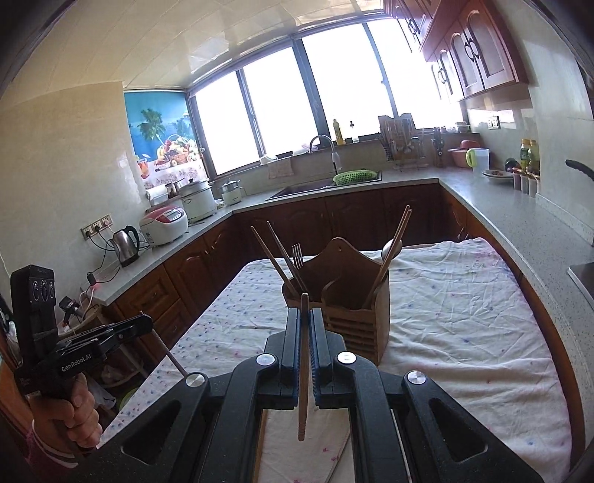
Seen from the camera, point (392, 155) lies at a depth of 55.6 inches.
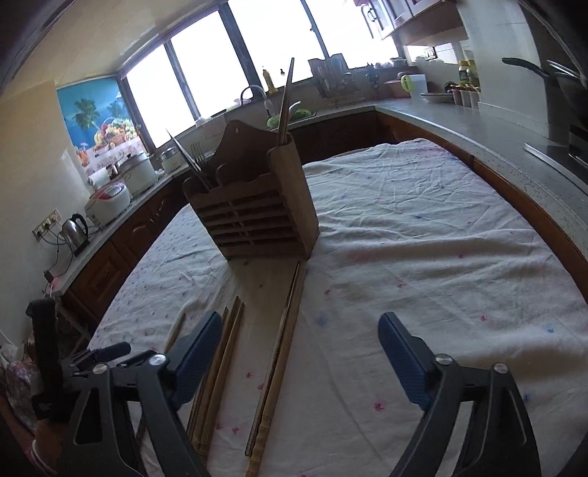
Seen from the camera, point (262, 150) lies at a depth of 10.3 inches.
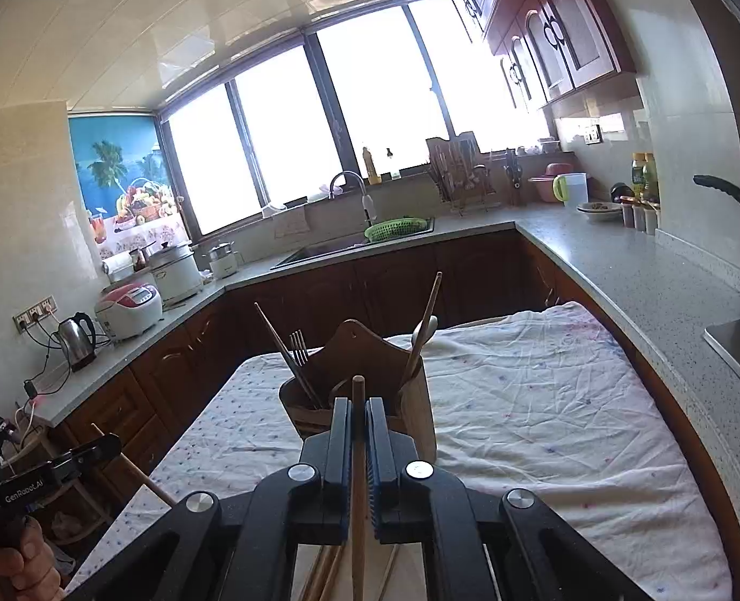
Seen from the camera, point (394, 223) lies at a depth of 56.8 inches.
